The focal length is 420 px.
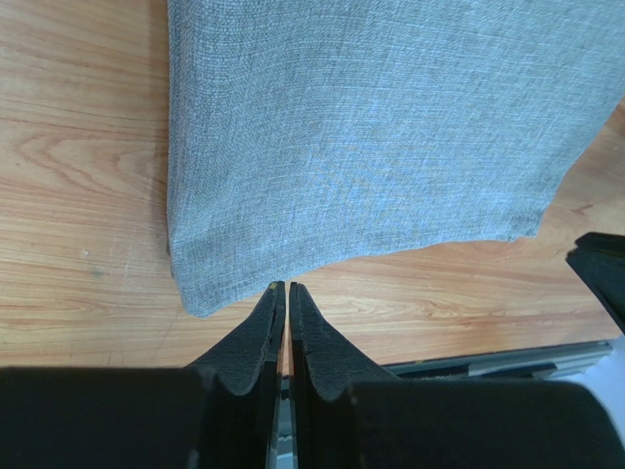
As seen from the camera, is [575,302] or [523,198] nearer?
[523,198]

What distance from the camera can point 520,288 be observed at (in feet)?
1.333

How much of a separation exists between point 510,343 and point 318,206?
41.9 cm

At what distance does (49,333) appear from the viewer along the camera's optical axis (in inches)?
7.92

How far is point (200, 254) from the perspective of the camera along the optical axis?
0.182 m

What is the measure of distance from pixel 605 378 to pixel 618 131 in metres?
0.711

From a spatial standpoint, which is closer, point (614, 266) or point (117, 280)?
point (117, 280)

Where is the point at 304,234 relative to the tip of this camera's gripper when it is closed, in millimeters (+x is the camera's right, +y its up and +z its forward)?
(5, 21, 67)

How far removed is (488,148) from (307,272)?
122 millimetres

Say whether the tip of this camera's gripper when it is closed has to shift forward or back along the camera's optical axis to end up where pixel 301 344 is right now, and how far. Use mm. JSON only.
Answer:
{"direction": "back", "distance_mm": 59}

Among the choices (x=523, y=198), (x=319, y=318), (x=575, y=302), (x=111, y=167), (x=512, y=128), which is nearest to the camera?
(x=319, y=318)

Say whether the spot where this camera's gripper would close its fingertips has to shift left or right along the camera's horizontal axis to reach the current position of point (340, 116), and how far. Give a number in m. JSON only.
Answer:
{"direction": "right", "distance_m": 0.021}

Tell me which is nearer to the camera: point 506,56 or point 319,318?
point 319,318

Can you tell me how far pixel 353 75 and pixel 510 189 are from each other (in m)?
0.153

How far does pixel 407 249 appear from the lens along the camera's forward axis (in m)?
0.266

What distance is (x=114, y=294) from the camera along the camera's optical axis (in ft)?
0.658

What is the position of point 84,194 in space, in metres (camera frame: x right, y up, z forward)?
(-0.088, 0.015, 0.158)

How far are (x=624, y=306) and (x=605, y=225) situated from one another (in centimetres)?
15.9

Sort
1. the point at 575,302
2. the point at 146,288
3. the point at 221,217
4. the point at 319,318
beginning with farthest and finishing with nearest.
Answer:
the point at 575,302, the point at 146,288, the point at 221,217, the point at 319,318

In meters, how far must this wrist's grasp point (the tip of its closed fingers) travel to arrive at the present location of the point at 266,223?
0.057

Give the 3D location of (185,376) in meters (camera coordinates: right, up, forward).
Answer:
(-0.010, -0.011, 0.032)

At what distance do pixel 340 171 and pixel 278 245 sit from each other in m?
0.047

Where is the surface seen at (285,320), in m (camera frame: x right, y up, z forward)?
(-0.008, -0.024, 0.118)

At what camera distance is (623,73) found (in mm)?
234

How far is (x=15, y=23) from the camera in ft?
0.373

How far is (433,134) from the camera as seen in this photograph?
0.211 m

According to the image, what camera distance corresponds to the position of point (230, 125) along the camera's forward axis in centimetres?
15.0
